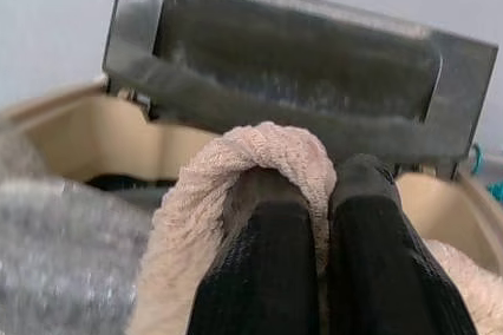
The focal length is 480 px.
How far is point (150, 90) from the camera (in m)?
0.467
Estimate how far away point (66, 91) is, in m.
0.450
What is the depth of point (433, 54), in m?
0.450
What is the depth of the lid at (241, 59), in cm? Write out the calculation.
True size: about 37.2 cm
Opposite edges: (110, 29), (478, 115)
Apparent size = sqrt((478 - 110)^2 + (115 - 29)^2) = 378 px
Depth = focal length * true size / apparent size = 480 * 37.2 / 378 = 47.2 cm
